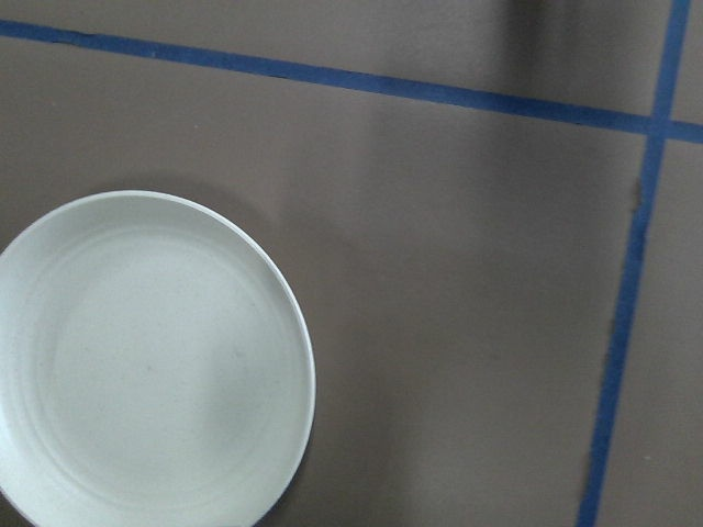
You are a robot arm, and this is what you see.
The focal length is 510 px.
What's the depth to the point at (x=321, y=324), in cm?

Around 29.4 centimeters

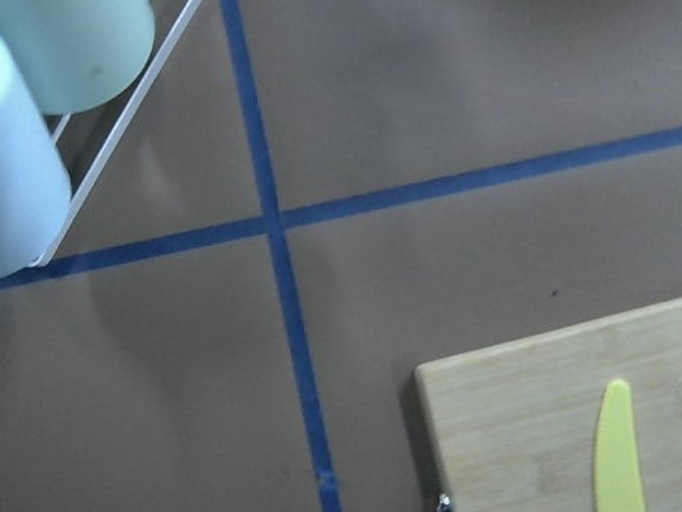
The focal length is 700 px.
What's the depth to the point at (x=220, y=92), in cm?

Around 35.0 centimeters

